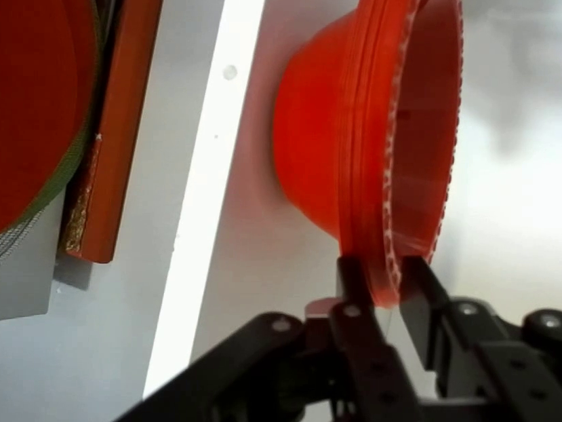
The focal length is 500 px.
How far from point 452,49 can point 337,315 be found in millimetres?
165

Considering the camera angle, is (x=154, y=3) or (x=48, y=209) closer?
(x=48, y=209)

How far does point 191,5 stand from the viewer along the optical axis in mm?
624

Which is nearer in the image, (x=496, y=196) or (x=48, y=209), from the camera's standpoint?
(x=496, y=196)

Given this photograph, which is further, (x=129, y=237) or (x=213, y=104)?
(x=129, y=237)

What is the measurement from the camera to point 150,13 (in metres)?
0.634

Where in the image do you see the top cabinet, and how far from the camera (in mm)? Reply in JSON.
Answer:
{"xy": [206, 182], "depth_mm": 199}

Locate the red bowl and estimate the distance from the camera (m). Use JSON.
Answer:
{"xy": [315, 124], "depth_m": 0.184}

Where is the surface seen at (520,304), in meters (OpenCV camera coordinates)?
(0.199, 0.078, 0.404)

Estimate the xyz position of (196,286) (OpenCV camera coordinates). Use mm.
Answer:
(-33, 30, 196)

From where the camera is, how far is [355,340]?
4.29 inches

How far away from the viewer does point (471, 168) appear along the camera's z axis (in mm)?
429

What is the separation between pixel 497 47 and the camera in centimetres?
42.7

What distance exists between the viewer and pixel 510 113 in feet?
1.371

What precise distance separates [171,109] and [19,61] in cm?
17.1

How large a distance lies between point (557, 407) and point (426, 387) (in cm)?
37.5

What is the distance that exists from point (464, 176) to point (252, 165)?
0.924 feet

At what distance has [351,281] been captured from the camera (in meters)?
0.145

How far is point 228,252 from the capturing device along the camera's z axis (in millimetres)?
204
